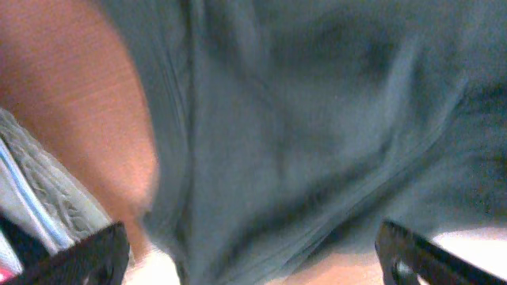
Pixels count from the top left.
How far is the fingertip position from the T-shirt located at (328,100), in cm? A rough figure will do. -> 13 centimetres.
